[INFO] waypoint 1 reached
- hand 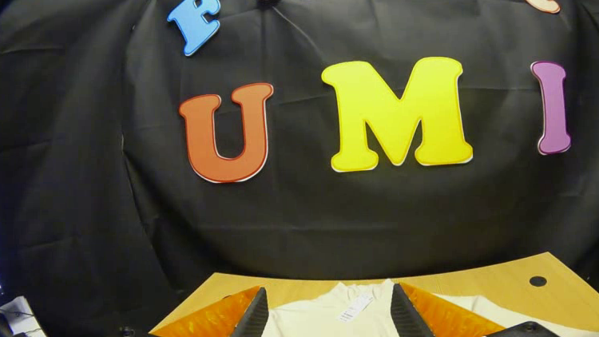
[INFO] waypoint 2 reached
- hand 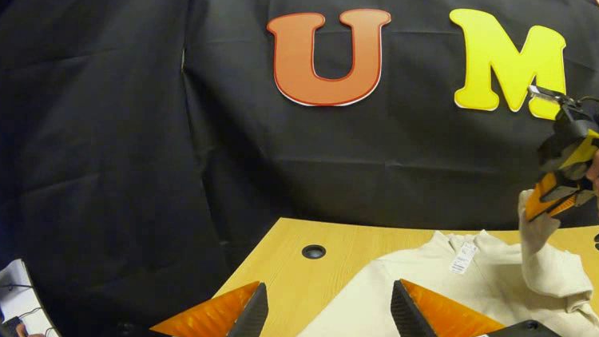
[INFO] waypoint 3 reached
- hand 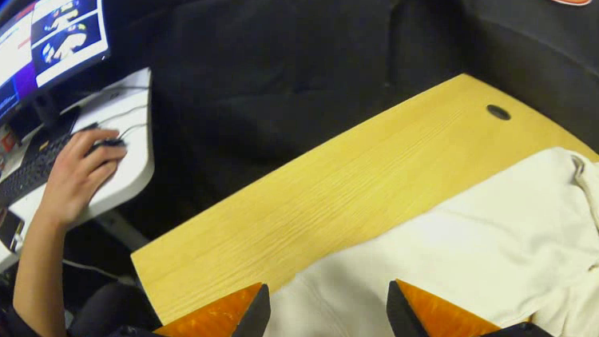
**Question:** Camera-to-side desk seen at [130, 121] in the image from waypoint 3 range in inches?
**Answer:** Roughly 15.9in from the viewpoint.

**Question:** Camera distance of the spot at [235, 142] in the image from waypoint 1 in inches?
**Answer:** Looks like 26.6in.

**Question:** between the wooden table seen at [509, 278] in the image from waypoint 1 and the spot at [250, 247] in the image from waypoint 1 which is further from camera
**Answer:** the spot at [250, 247] in the image from waypoint 1

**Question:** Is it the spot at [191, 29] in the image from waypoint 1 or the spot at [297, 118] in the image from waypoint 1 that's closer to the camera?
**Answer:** The spot at [297, 118] in the image from waypoint 1 is closer to the camera.

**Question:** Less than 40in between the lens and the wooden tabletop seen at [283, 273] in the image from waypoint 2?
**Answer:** yes

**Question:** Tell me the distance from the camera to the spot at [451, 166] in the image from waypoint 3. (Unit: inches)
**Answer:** 10.9in.

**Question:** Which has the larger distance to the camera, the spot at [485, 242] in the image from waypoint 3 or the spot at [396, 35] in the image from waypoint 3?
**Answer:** The more distant is the spot at [396, 35] in the image from waypoint 3.

